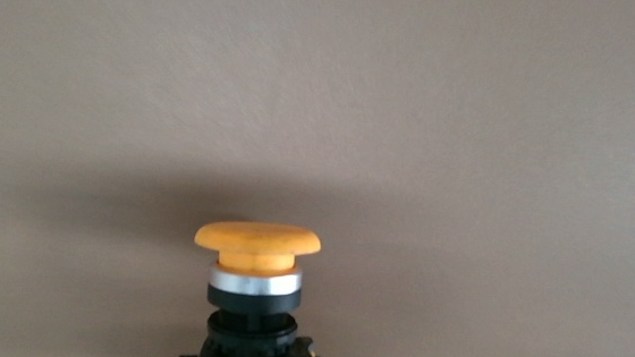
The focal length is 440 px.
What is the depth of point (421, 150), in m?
0.212
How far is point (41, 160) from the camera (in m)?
0.196
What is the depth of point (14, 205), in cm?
19.8
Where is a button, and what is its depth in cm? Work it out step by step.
Pixel: (255, 248)
Edge pixels: (204, 247), (314, 251)
Size in the image = √((314 − 204)² + (251 − 247)²) = 110 px
True size ≈ 3.8 cm
Depth = focal length × true size ÷ size in the image = 440 × 3.8 ÷ 110 = 15.2 cm
